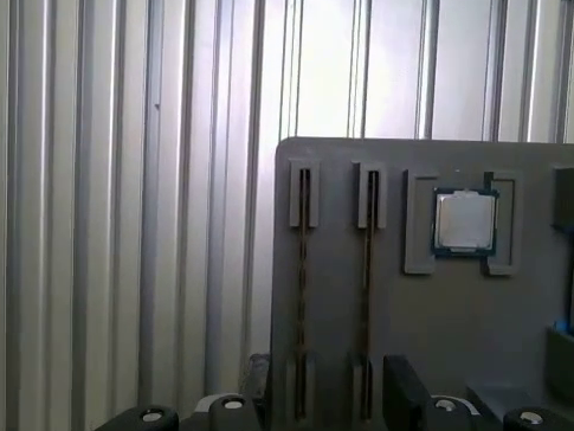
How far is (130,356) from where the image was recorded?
0.28 m

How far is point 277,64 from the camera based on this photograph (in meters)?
0.27

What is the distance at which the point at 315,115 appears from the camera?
27.0 cm

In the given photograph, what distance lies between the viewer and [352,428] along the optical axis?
0.27 metres

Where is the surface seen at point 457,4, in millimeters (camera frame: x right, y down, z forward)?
(98, -121, 267)

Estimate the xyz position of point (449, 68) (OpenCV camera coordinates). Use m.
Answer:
(0.094, -0.085, 0.269)

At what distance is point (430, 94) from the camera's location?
0.27m

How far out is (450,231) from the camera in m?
0.25

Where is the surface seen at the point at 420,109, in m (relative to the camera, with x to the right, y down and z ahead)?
(0.077, -0.061, 0.269)

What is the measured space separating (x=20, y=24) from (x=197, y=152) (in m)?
0.13

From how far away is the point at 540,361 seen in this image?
26.8 cm

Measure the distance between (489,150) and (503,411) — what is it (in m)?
0.14

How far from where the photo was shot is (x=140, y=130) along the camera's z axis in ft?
0.89

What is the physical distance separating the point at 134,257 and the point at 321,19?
17.5cm

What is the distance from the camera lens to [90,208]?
27.4 centimetres

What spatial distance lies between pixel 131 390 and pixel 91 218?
0.344 ft

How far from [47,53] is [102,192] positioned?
0.09 meters

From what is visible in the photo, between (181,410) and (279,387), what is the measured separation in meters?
0.06
